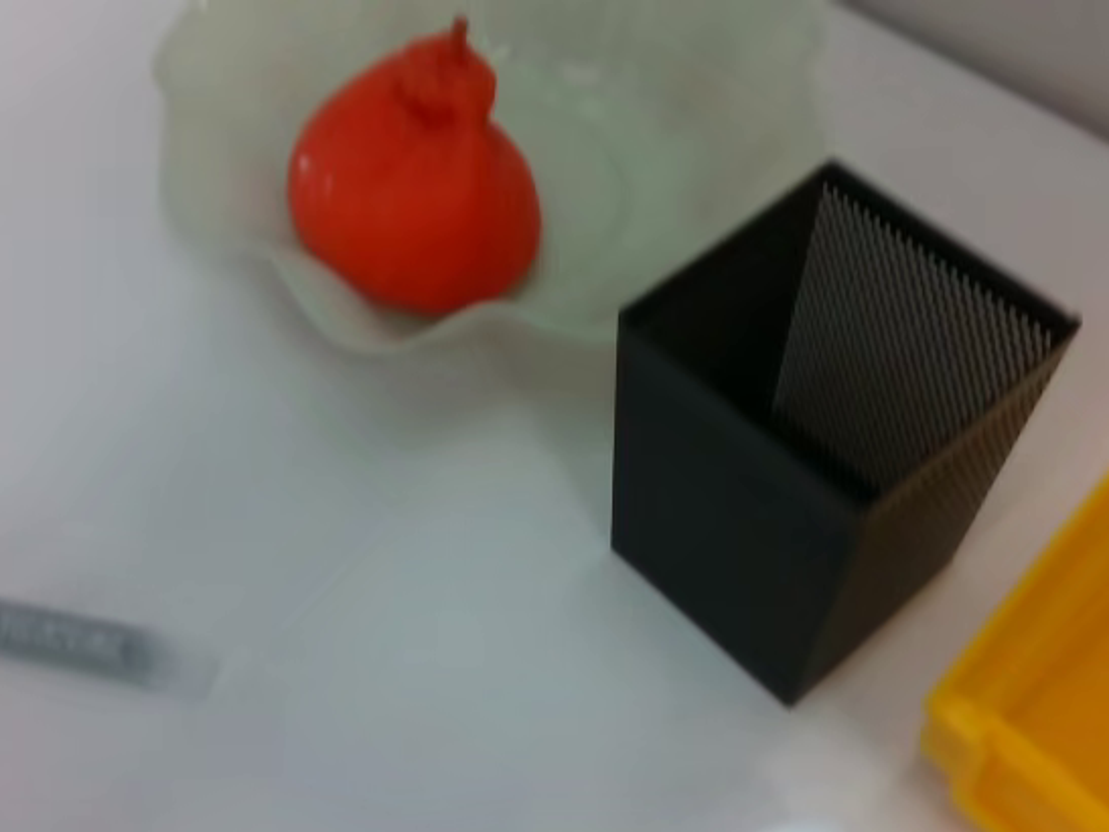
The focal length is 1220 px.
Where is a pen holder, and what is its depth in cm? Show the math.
Pixel: (830, 384)
Edge pixels: (675, 606), (924, 224)
Size in pixels = sqrt((924 - 675)^2 + (606 - 224)^2) = 456 px
True size: about 12.5 cm
Distance = focal length * true size / size in pixels = 1220 * 12.5 / 456 = 33.4 cm
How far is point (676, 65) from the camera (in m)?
0.453
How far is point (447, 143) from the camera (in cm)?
37.5
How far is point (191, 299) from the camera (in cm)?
43.0
